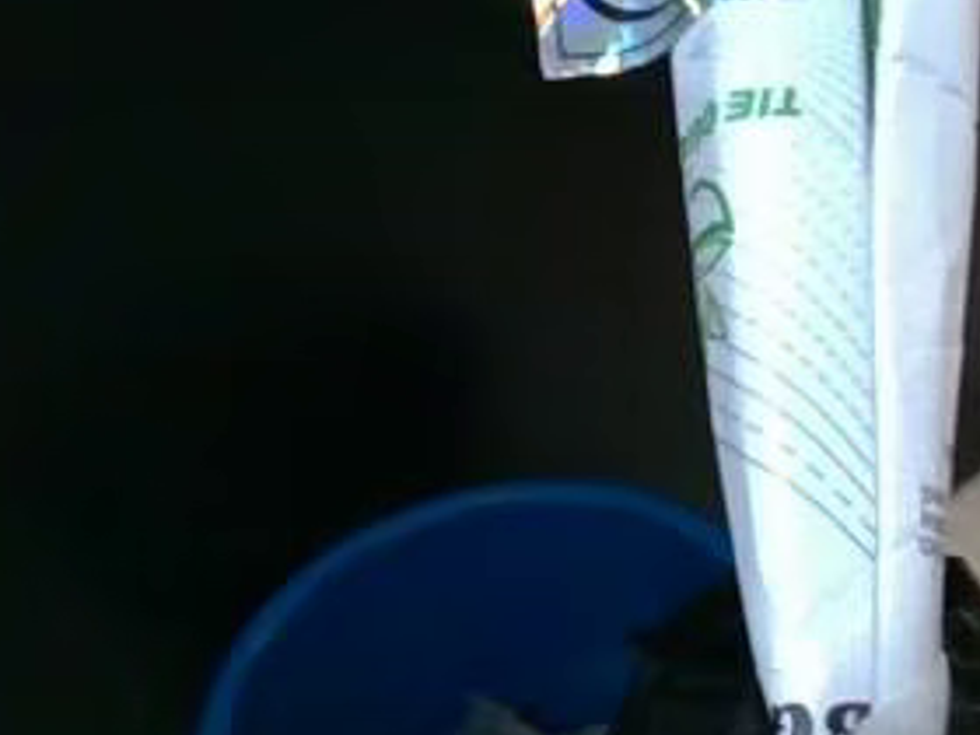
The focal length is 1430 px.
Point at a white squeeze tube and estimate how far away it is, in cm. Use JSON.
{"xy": [768, 71], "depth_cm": 9.1}
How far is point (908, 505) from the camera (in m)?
0.08
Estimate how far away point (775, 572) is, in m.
0.08
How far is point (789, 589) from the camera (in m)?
0.08
